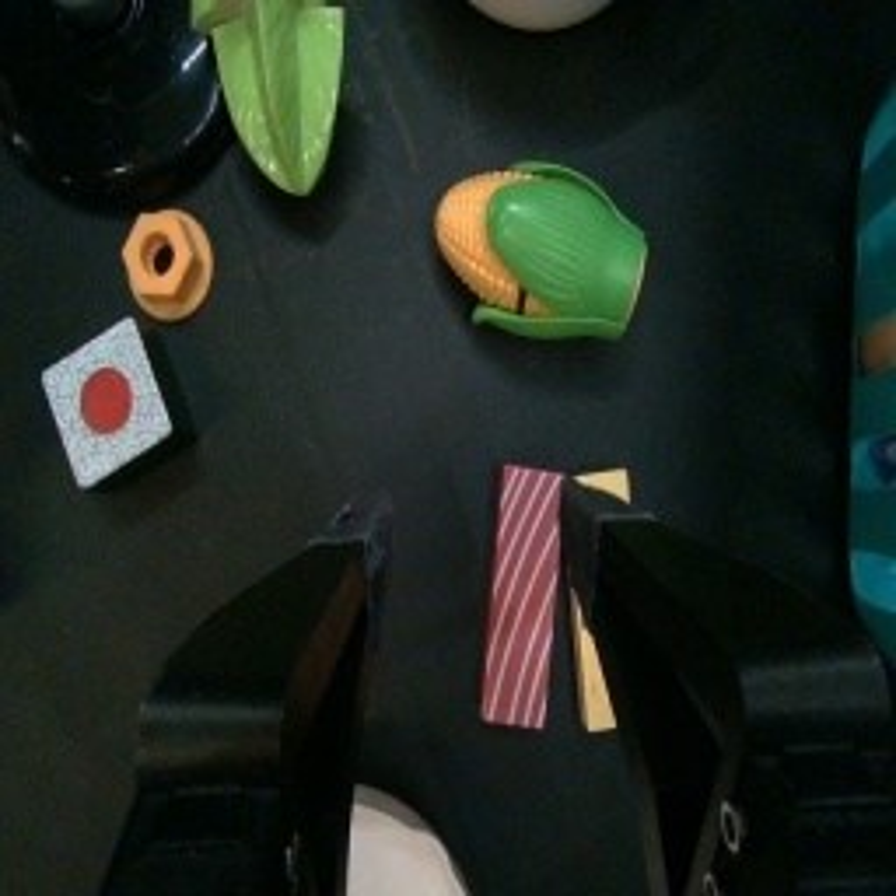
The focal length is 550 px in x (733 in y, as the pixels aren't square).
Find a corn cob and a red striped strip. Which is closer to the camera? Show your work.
Corn cob: pixel (544, 253), depth: about 19.3 cm
Red striped strip: pixel (523, 589), depth: about 21.3 cm
Depths: 19.3 < 21.3
Closer to the camera: corn cob
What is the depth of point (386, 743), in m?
0.21
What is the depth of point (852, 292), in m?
0.23
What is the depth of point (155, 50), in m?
0.21
